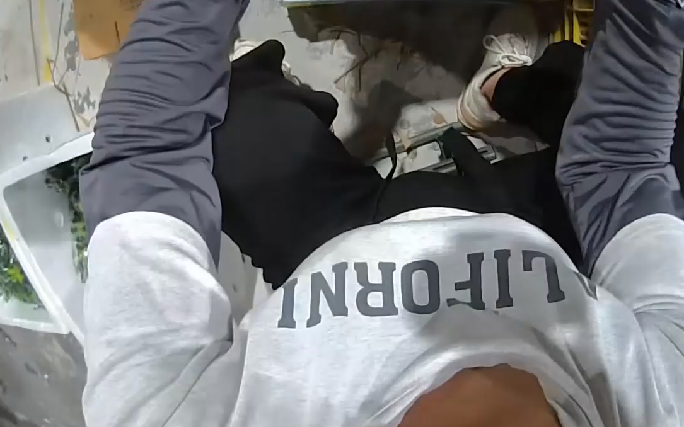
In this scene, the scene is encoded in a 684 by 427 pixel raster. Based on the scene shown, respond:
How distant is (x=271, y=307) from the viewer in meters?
0.228

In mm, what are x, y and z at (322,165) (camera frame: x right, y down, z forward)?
(-18, -45, 362)

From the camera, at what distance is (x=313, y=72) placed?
2.160 ft

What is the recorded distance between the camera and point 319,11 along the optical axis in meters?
0.602

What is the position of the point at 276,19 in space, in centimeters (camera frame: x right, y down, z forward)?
(-11.6, -34.0, 61.8)

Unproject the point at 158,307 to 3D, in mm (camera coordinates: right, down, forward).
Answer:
(-99, 54, 191)

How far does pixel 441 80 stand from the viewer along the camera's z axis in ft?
2.117

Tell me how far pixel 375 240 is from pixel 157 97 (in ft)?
0.563

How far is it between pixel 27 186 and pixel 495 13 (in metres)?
0.889

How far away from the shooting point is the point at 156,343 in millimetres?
181

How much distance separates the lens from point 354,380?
187mm

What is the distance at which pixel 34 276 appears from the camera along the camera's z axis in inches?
22.91

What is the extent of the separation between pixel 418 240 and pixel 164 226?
163 millimetres

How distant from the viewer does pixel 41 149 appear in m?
0.603

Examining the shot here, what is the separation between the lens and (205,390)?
17.1 centimetres
